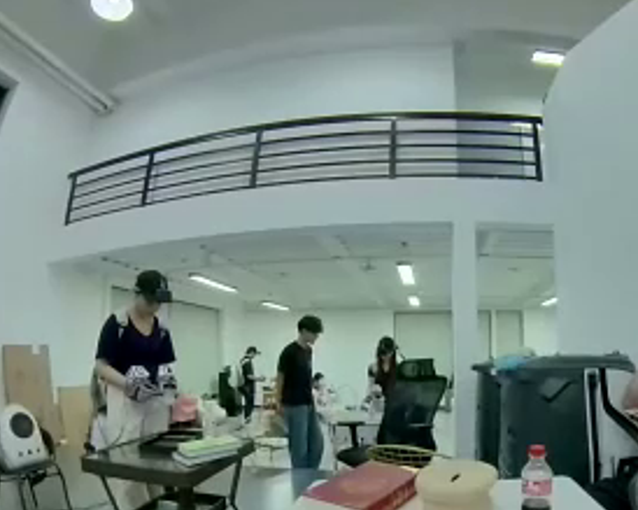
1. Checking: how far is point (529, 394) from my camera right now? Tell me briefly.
1.27 metres from the camera.
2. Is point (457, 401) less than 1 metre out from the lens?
no
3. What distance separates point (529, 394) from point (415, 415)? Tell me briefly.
Somewhere around 1.08 metres.
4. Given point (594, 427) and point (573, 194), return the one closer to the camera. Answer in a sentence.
That would be point (594, 427).
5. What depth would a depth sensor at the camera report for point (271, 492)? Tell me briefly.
Around 2.55 metres.
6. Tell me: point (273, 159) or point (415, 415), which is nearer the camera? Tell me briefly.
point (415, 415)
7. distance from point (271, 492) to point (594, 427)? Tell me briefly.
Close to 2.53 metres.
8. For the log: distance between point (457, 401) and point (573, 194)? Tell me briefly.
approx 2.06 metres
